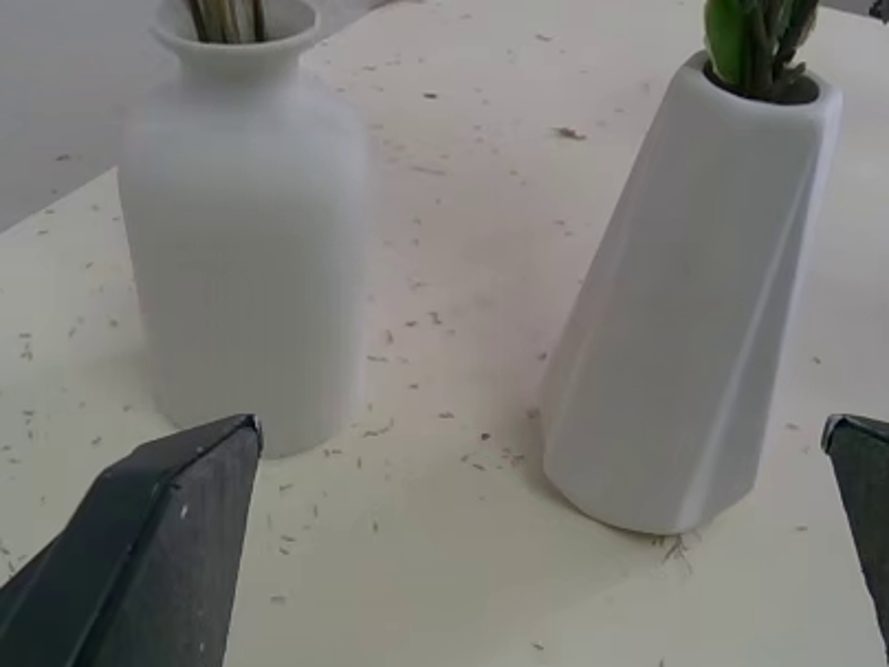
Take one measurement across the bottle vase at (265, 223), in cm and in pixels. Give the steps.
True span ≈ 7.0 cm
Endpoints: (124, 223), (368, 223)
Span in the image = 368 - 124 = 244 px
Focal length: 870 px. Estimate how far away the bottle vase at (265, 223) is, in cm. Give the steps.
Depth = focal length × true span / span in the image = 870 × 7.0 / 244 = 25.0 cm
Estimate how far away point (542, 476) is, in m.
0.304
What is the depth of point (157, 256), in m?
0.246
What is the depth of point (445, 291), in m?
0.378
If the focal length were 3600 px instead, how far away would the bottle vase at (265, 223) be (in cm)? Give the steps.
Depth = focal length × true span / span in the image = 3600 × 7.0 / 244 = 103.3 cm
